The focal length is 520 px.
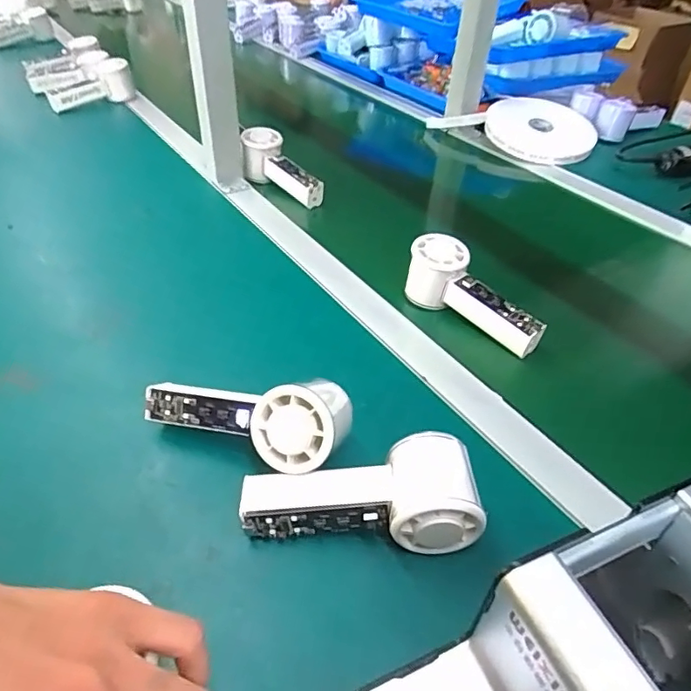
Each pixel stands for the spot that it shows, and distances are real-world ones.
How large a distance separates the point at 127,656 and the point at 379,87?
1118 mm

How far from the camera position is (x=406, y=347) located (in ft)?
1.584

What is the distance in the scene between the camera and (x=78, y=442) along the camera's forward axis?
41.22 inches

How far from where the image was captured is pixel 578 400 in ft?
1.515

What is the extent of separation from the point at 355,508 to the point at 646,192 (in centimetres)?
76.1

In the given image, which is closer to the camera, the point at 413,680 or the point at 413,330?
the point at 413,680

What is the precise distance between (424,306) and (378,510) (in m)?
0.261

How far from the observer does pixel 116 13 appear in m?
1.690

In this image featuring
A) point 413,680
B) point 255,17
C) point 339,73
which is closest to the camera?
point 413,680

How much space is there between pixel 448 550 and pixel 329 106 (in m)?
1.176

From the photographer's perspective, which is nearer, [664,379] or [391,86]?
[664,379]

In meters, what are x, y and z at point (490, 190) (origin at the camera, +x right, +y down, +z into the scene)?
(0.263, -0.281, 0.938)

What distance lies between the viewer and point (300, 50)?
1270 mm

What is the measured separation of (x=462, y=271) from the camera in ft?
1.642

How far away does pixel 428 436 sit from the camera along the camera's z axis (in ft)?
1.105

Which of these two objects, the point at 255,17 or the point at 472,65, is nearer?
the point at 472,65

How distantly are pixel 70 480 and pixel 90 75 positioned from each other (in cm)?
77.9

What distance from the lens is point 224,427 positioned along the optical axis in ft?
1.210

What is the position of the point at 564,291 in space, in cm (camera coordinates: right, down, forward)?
(24.3, -6.0, 57.5)

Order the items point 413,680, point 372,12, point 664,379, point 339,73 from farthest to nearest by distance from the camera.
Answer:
point 339,73
point 372,12
point 664,379
point 413,680

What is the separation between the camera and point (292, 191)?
701mm

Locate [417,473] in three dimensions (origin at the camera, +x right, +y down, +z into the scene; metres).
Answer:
(0.047, 0.084, 0.340)

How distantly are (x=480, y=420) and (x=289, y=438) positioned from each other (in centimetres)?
16.6
